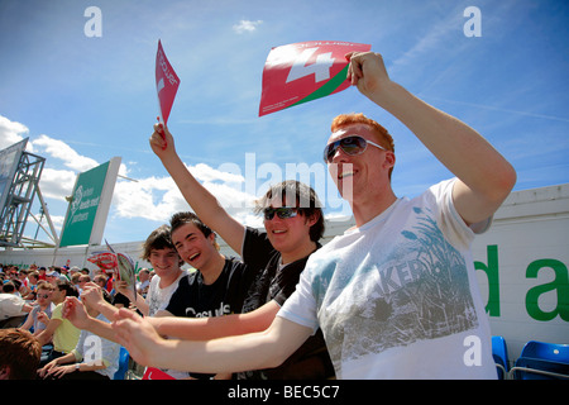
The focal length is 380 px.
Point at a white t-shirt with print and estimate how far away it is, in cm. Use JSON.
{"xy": [400, 296], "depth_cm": 79.8}
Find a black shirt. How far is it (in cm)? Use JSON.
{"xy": [280, 292], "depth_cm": 111.7}
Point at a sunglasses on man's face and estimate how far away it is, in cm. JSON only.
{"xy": [348, 147], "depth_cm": 104.4}
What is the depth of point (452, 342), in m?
0.759
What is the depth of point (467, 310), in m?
0.782
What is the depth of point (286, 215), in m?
1.267
